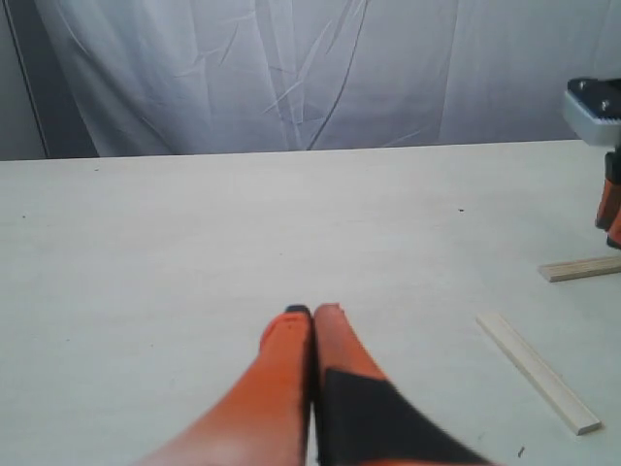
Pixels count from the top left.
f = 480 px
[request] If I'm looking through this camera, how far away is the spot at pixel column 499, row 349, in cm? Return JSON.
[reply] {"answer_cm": 36.1}
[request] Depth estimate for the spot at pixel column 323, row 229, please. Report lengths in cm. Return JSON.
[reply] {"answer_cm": 50.7}
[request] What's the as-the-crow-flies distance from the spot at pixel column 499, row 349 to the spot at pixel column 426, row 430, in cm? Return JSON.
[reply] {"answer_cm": 32.8}
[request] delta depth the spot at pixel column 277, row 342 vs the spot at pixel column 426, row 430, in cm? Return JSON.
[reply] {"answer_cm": 2.7}
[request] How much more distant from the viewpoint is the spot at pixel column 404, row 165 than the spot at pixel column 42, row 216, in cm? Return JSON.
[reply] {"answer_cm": 13.5}
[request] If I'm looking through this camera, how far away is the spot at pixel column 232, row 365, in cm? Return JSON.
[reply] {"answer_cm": 34.3}
